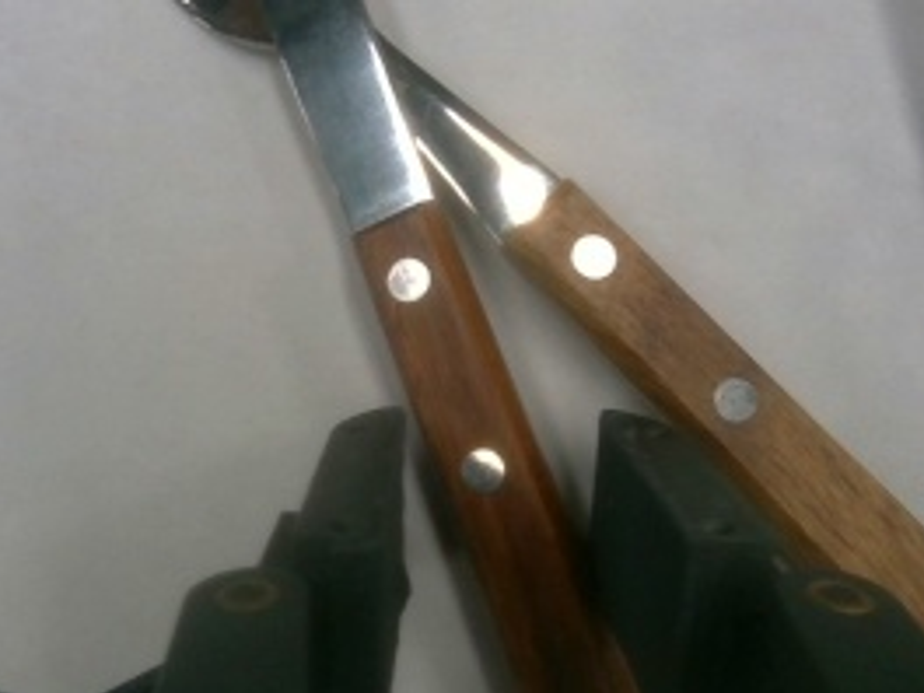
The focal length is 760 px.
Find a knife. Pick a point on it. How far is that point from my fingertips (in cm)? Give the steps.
Where the fingertips would meet: at (493, 478), depth ≈ 11.2 cm
Knife: at (575, 684), depth ≈ 8.9 cm
Forward = object depth - fingertip depth = 8.9 - 11.2 = -2.3 cm
Right of the fingertips ≈ 0.8 cm
Down from the fingertips ≈ 2.3 cm
Distance = √(forward² + right² + down²) = √((-2.3)² + 0.8² + 2.3²) = 3.3 cm
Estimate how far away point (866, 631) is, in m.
0.061
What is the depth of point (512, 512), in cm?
9.8
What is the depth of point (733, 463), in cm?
10.1
